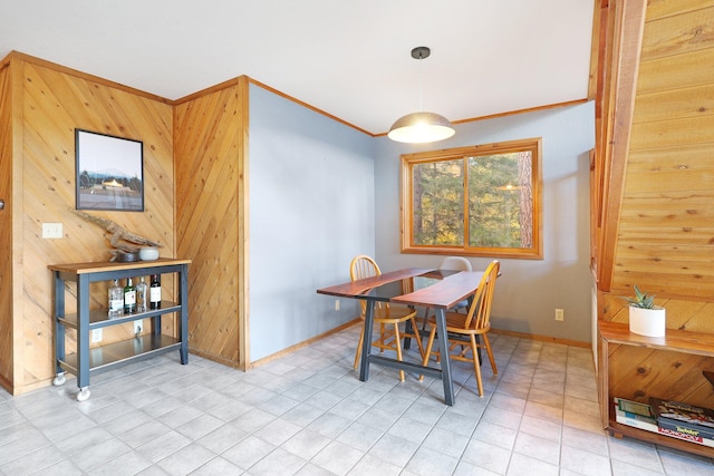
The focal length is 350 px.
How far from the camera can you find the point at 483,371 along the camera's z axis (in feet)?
9.43

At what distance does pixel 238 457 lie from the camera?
5.85ft

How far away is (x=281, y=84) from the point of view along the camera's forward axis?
3.05m

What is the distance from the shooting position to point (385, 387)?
8.48ft

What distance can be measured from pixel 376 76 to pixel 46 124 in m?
2.51

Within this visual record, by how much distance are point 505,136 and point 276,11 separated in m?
2.74

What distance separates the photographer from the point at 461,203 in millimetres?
4203

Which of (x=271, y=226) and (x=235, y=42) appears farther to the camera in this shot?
(x=271, y=226)

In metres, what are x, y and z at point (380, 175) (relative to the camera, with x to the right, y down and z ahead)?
(0.32, -0.83, 4.70)

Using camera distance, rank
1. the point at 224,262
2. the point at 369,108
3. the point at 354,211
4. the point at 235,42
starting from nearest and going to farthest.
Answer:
1. the point at 235,42
2. the point at 224,262
3. the point at 369,108
4. the point at 354,211

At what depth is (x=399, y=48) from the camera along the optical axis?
2447mm

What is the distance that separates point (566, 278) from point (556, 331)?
1.82 feet

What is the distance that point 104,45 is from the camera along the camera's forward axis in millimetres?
2377

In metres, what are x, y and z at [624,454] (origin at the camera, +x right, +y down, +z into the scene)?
(1.34, 1.09, 1.78)

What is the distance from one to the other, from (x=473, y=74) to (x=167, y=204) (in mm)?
2980

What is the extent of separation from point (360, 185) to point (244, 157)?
1.86 metres

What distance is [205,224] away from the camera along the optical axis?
125 inches

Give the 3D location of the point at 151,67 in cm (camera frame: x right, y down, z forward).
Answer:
(-157, -130, 270)

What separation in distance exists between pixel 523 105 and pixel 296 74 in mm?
2289

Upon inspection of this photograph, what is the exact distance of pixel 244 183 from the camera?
2.89 metres

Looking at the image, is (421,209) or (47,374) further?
(421,209)

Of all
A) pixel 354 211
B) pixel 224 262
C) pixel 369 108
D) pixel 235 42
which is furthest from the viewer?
pixel 354 211
